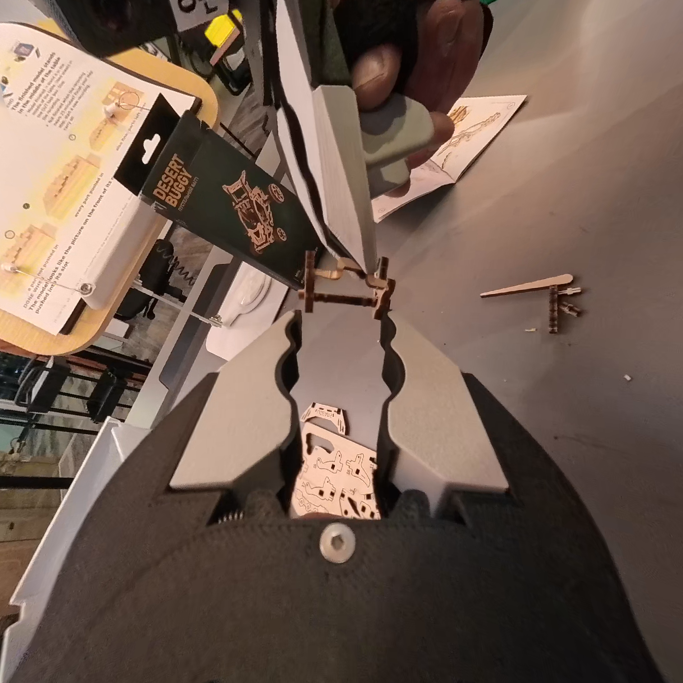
Can you estimate how far pixel [431, 340] is from pixel [593, 647]? In inches, please. Number only.
7.8
What's the range from the camera to the grey counter located at [537, 228]? In inches, please. Number only.
8.2
which is deeper pixel [132, 253] or the pointed wooden strip located at [525, 288]
pixel [132, 253]
